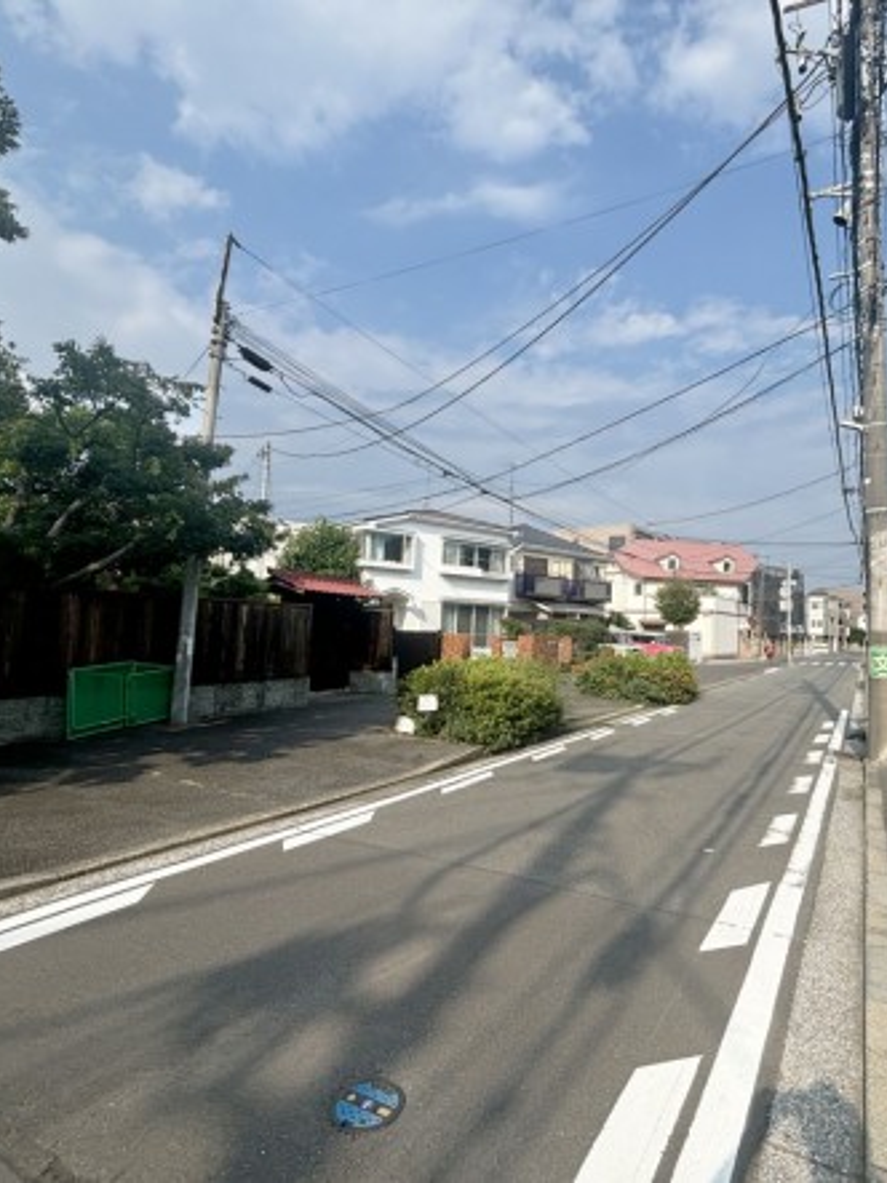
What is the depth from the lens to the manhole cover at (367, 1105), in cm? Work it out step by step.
Edge pixels: (332, 1106), (404, 1106)
Physical size across the view ≈ 26.0 cm
Size in pixels = 404 - 332 = 72 px
Focal length ≈ 790 px
Distance = focal length × physical size / size in pixels = 790 × 26.0 / 72 = 285.3 cm
